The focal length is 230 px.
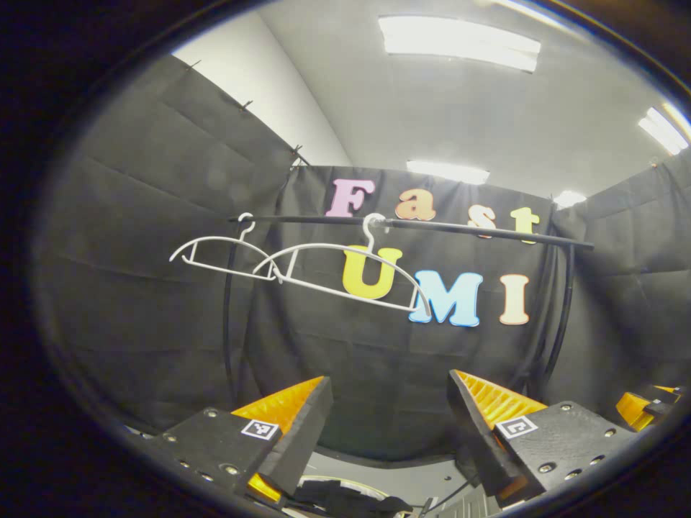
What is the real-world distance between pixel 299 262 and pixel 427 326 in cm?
87.7

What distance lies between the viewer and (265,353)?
1291 mm

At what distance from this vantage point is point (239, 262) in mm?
1338

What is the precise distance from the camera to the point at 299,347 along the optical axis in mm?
1239

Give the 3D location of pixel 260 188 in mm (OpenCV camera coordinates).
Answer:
(-605, -543, 1459)

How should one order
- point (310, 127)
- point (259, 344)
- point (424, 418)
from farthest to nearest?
point (310, 127) → point (259, 344) → point (424, 418)

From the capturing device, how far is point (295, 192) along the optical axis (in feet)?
5.37

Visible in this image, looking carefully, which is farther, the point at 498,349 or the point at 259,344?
the point at 259,344

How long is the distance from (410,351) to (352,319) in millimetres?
365

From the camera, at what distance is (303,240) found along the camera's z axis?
149.7 centimetres

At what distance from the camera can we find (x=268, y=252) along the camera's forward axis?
1537mm

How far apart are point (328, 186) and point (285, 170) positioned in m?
0.45

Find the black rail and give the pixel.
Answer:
[430, 226]

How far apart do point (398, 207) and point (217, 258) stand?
1131 millimetres

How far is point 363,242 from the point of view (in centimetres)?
138.1

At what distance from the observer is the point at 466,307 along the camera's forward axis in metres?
1.06

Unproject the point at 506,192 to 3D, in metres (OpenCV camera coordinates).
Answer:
(1.041, -0.518, 1.186)
